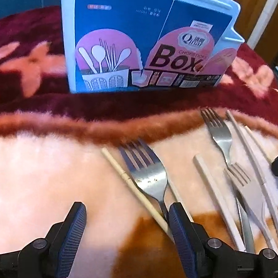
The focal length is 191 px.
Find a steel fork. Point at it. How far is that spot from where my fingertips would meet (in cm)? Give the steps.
Where the fingertips would meet: pixel (129, 206), depth ≈ 13.1 cm
Steel fork: pixel (149, 174), depth ≈ 13.3 cm
Ahead = object depth − fingertip depth = 13.3 − 13.1 = 0.2 cm
Right of the fingertips ≈ 1.4 cm
Down from the fingertips ≈ -2.3 cm
Straight-line distance = √(ahead² + right² + down²) = √(0.2² + 1.4² + (-2.3)²) = 2.7 cm
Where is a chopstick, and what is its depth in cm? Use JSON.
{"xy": [133, 186], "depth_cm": 13.6}
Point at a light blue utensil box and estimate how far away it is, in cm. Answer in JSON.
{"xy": [149, 38], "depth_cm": 12.7}
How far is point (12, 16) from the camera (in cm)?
28.2
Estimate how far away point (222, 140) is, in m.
0.164
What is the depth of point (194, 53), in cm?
14.8
